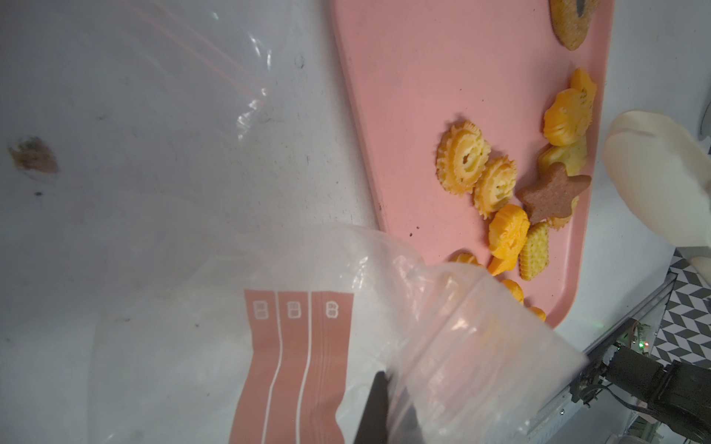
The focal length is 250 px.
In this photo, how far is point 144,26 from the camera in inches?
3.43

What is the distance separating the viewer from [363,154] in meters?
0.14

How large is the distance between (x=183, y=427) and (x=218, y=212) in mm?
108

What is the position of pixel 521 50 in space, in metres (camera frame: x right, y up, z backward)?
(0.102, 0.120, -0.172)

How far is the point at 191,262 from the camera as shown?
112mm

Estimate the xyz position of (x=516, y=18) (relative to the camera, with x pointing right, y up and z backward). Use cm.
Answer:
(9.3, 13.4, -16.3)

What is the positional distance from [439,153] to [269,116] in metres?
0.10

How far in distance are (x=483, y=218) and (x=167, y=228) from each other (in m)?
0.20

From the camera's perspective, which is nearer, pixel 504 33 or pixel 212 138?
pixel 212 138

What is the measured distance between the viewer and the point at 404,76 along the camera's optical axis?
0.14m

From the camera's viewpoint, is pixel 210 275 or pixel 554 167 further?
pixel 554 167

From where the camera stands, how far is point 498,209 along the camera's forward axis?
0.19m

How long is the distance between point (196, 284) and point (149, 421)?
6.9cm

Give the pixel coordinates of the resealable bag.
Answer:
[293, 346]

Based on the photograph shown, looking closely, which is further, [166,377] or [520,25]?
[520,25]

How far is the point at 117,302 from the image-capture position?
0.338ft

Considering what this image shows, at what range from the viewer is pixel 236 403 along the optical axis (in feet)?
0.45

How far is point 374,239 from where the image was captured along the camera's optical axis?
153 mm
